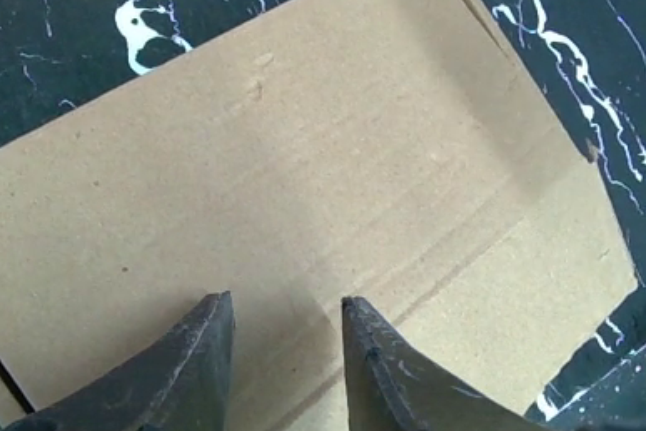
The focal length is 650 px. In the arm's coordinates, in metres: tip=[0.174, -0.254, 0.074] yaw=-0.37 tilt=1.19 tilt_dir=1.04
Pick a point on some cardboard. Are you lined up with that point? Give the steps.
Cardboard: pixel (363, 142)
Spot straight below the gripper: (270, 318)
Gap right in the image ≈ 0.026 m
Gap up in the image ≈ 0.050 m
Image right, in the arm's axes = (cos(yaw), sin(yaw)) = (cos(-0.37), sin(-0.37)) = (0.932, -0.362)
Image up, in the arm's axes = (-sin(yaw), cos(yaw)) = (0.362, 0.932)
Move = gap right × image right + gap up × image up = 0.026 × (0.932, -0.362) + 0.050 × (0.362, 0.932) = (0.042, 0.037) m
Target = tip + move = (0.174, -0.254) + (0.042, 0.037) = (0.216, -0.217) m
Length of the move = √(0.042² + 0.037²) = 0.056 m
Lined up (within 0.02 m)? 0.056 ≥ 0.02, so no
